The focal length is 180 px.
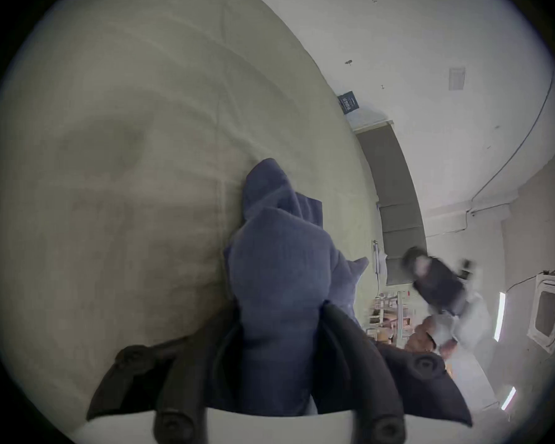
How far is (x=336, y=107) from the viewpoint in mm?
647

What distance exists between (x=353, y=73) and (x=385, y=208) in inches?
33.94

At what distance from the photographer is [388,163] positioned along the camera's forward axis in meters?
0.999

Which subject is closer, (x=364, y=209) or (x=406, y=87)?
(x=364, y=209)

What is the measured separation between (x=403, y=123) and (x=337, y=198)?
1427 millimetres

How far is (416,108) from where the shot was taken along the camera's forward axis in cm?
87.9

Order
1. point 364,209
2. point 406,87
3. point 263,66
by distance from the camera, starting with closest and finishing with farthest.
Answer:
point 263,66
point 364,209
point 406,87

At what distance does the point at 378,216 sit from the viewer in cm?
91.9

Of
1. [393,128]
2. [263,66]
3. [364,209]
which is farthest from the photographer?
[393,128]

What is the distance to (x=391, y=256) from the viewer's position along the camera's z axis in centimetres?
89.6

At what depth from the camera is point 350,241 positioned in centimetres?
36.0

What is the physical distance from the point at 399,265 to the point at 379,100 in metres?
1.113

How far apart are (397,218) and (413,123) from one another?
92.9 centimetres

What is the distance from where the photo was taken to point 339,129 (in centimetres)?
51.7

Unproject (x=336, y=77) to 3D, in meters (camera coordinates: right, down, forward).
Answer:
(0.342, -0.862, 0.780)

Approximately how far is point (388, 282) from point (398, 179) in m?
0.660

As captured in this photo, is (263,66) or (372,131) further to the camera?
(372,131)

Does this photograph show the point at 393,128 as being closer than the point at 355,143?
No

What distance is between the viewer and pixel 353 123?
1.153 meters

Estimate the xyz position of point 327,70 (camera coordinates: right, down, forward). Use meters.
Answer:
(0.275, -0.868, 0.735)

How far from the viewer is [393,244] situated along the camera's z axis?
2.960ft

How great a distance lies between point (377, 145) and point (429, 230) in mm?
3492

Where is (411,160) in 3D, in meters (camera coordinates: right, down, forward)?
(1.534, -0.713, 1.560)
